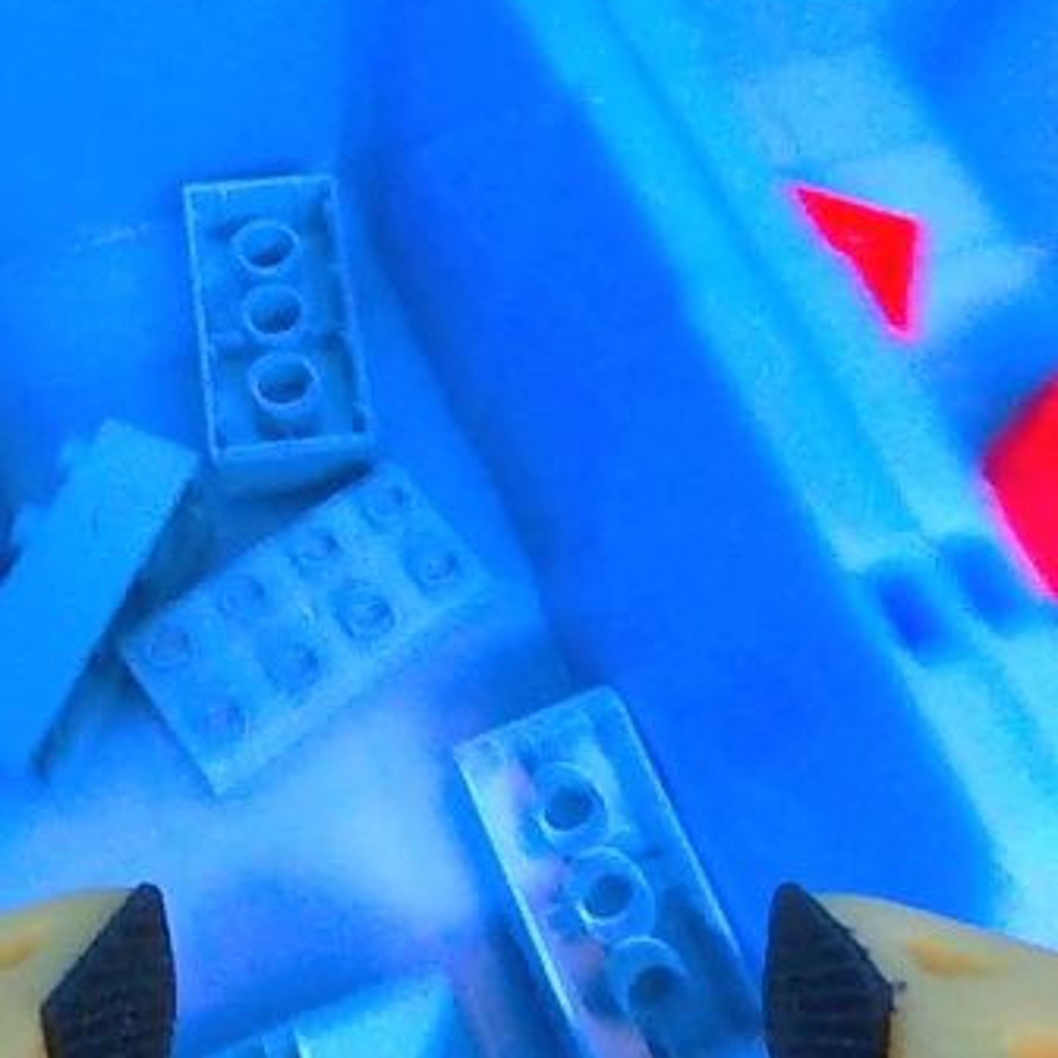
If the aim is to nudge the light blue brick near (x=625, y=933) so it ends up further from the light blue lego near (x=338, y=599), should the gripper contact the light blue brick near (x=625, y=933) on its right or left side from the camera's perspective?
Left
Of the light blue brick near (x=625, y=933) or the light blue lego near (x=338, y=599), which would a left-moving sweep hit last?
The light blue lego
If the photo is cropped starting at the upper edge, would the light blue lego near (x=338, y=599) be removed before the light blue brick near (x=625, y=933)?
Yes
